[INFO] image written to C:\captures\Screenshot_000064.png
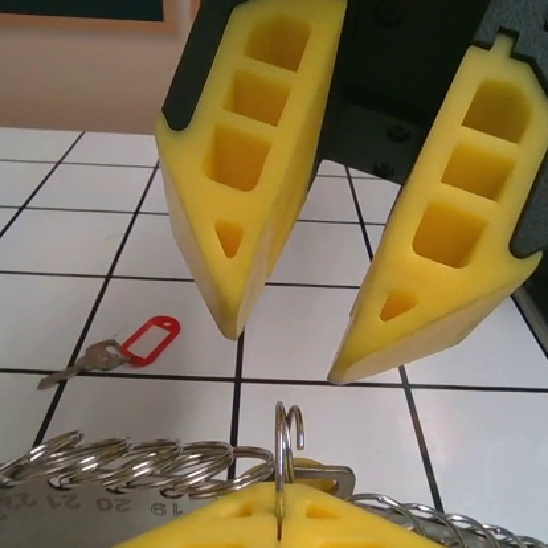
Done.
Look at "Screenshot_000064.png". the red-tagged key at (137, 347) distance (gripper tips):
10 inches
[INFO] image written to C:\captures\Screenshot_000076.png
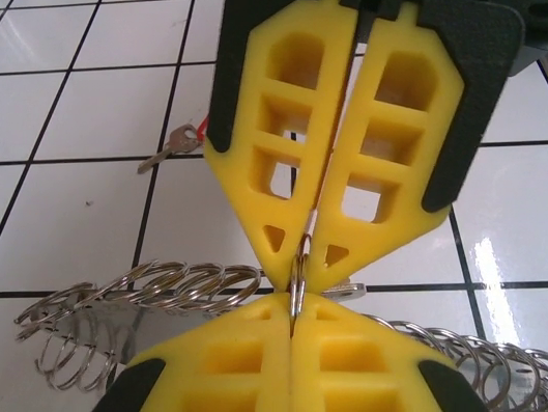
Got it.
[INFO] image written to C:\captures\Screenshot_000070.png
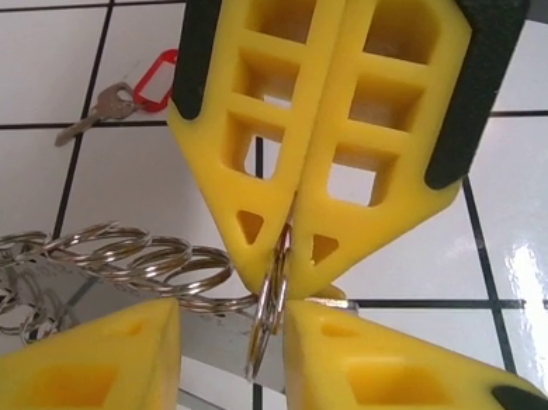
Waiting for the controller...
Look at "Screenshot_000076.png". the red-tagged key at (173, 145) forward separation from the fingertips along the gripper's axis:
8 inches
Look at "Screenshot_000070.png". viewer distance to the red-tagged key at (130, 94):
13 inches
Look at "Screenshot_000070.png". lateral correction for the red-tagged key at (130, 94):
left
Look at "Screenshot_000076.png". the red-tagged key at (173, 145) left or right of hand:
left
